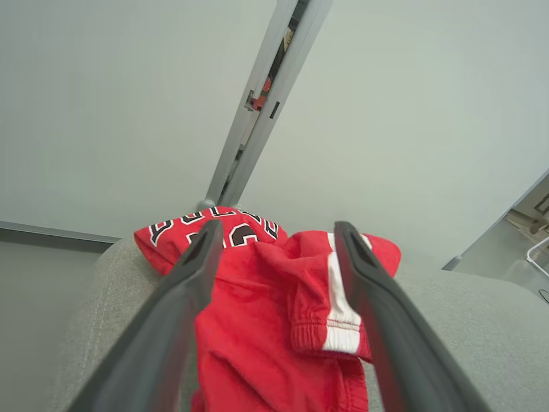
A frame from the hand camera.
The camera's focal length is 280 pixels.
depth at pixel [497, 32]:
58 centimetres
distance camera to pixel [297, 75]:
54 centimetres
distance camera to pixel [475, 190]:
89 centimetres
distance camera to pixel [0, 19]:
37 centimetres
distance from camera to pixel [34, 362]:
45 centimetres
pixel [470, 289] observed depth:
61 centimetres
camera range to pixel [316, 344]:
17 centimetres
